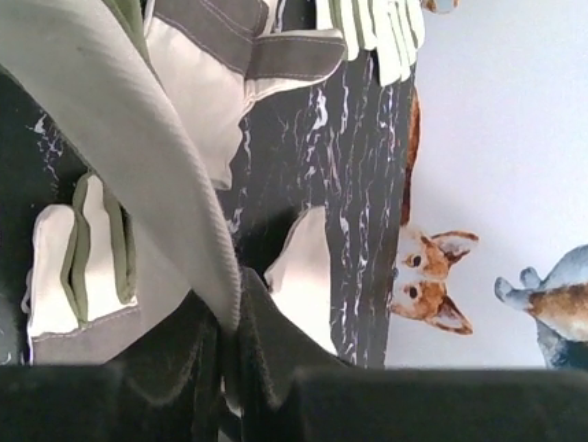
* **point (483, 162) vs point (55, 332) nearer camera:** point (55, 332)
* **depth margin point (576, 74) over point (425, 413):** 70.8 cm
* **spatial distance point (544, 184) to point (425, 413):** 79.4 cm
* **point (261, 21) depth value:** 43.5 cm
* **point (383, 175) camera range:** 71.3 cm
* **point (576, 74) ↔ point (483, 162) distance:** 15.8 cm
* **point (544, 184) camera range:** 75.6 cm
